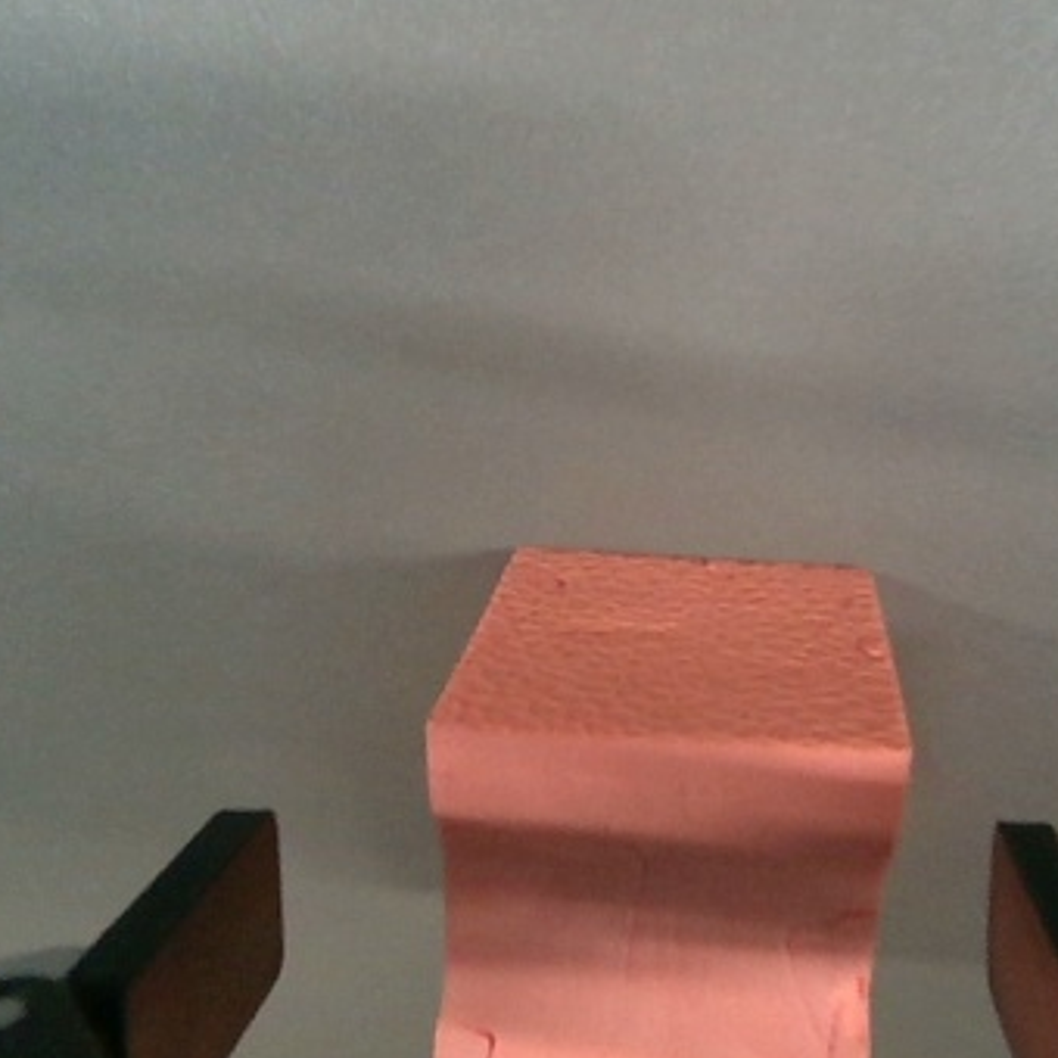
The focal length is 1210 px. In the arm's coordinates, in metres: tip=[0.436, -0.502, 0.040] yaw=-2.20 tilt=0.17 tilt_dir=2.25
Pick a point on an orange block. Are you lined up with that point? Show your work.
Orange block: at (673, 739)
Spot straight below the gripper: (637, 889)
Offset right in the image: about 0.007 m
Offset up in the image: about 0.030 m
Image right, in the arm's axes = (cos(yaw), sin(yaw)) = (cos(-2.20), sin(-2.20)) = (-0.589, -0.808)
Image up, in the arm's axes = (-sin(yaw), cos(yaw)) = (0.808, -0.589)
Move = offset right * image right + offset up * image up = 0.007 * (-0.589, -0.808) + 0.030 * (0.808, -0.589) = (0.020, -0.023) m
Target = tip + move = (0.436, -0.502) + (0.020, -0.023) = (0.456, -0.525) m
Distance to move = sqrt(0.020^2 + (-0.023)^2) = 0.030 m
Lined up (within 0.02 m)? 0.030 >= 0.02, so no
